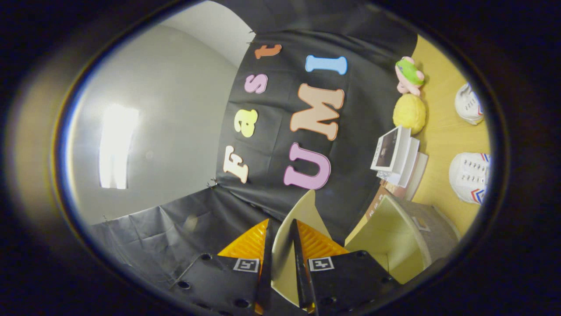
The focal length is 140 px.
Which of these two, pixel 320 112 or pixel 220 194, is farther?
pixel 220 194

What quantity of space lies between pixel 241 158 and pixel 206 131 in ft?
2.098

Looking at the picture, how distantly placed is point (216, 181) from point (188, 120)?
0.823 meters

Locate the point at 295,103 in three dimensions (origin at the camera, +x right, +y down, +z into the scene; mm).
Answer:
(80, -491, 940)

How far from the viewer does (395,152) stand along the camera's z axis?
0.355 m

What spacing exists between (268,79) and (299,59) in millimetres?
332

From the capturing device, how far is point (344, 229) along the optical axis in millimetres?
859

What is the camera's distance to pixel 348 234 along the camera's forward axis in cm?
84.2

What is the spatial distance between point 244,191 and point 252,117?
0.734 meters

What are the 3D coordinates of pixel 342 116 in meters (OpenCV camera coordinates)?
(0.374, -0.350, 0.825)

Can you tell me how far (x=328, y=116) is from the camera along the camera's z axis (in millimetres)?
859

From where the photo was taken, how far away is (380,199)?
1.638 ft

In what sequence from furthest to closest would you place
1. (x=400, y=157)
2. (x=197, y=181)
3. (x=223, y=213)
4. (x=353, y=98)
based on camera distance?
(x=197, y=181) > (x=223, y=213) > (x=353, y=98) > (x=400, y=157)

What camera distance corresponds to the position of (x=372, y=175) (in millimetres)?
780

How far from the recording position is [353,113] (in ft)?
2.588

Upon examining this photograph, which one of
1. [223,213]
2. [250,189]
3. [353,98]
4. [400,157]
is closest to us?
[400,157]

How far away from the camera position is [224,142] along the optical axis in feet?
4.294

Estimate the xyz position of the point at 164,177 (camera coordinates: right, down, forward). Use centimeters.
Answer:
(-129.1, 16.6, 114.2)

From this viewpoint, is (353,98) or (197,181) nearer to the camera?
(353,98)

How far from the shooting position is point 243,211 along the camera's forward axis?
1.095m

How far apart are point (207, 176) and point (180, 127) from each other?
74.4 centimetres

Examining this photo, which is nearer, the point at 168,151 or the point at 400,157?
the point at 400,157

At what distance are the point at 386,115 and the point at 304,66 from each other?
2.336ft
